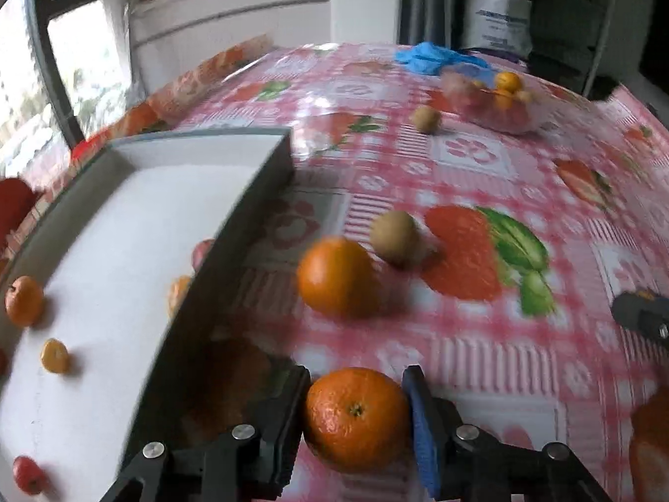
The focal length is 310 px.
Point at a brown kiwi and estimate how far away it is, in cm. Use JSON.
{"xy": [396, 237], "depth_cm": 14.9}
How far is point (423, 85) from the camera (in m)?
0.332
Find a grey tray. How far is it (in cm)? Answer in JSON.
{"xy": [235, 235], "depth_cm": 14.8}
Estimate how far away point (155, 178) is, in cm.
21.2
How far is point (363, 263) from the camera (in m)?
0.131
